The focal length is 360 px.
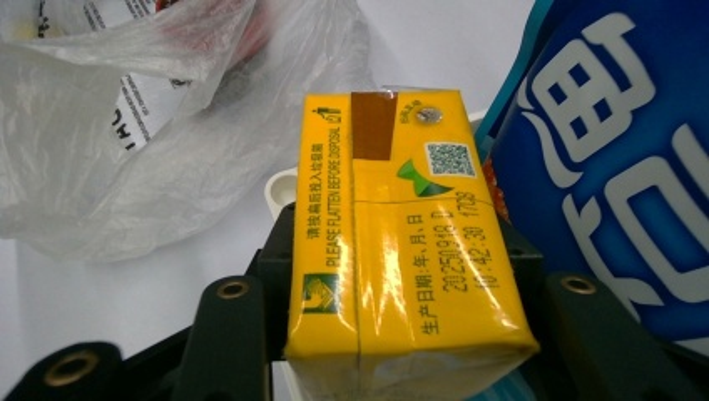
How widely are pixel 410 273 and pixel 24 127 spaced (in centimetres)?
16.7

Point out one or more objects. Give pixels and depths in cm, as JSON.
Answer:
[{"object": "carton", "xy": [393, 251], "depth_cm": 7.2}, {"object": "blue pouch", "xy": [611, 167], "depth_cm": 9.4}]

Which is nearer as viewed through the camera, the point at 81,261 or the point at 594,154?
the point at 594,154

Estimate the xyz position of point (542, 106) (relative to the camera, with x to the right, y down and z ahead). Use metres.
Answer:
(0.060, -0.030, 0.115)

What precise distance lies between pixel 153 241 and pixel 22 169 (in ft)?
0.242

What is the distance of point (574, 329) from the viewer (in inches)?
2.28

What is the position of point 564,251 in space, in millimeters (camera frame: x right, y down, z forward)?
(62, 15, 106)

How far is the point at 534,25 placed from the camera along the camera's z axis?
121 millimetres

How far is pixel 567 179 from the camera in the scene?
0.106m

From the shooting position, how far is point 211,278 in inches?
8.48

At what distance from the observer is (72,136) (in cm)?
16.0

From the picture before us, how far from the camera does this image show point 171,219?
20.6 cm

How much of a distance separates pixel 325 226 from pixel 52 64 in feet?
0.499

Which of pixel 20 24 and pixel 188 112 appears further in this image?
pixel 20 24

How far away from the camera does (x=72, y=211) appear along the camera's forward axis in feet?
0.515

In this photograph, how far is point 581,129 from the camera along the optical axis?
103mm

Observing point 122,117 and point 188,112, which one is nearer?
point 188,112

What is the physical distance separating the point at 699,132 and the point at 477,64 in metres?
0.266
